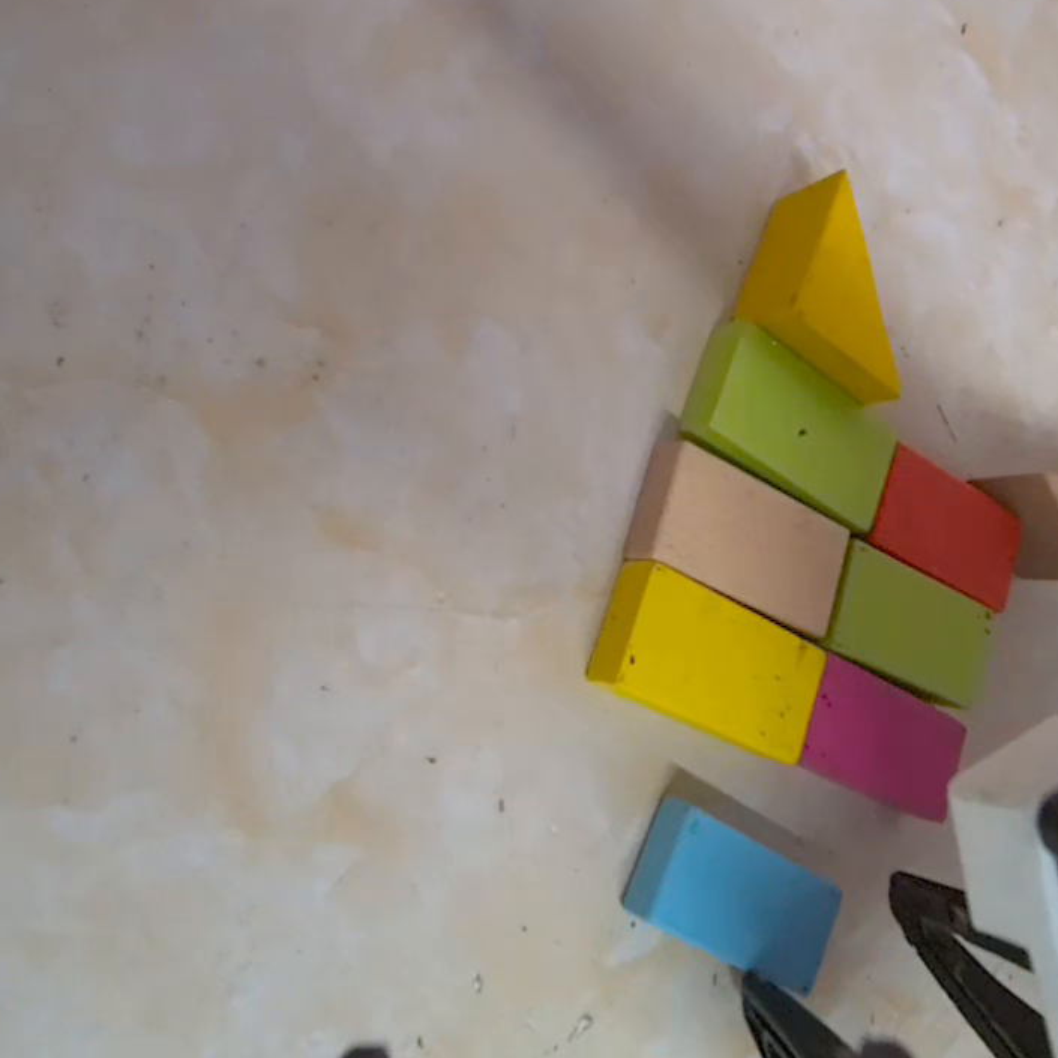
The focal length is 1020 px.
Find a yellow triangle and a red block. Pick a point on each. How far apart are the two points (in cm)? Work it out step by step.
Yellow triangle: at (805, 294), depth ≈ 25.2 cm
Red block: at (946, 525), depth ≈ 29.5 cm
Gap across the image ≈ 7.3 cm
Depth gap = 29.5 − 25.2 = 4.3 cm
Distance = √(gap across the image² + depth gap²) = √(7.3² + 4.3²) = 8.5 cm
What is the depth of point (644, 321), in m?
0.26
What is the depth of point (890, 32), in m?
0.31
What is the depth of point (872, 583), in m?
0.28
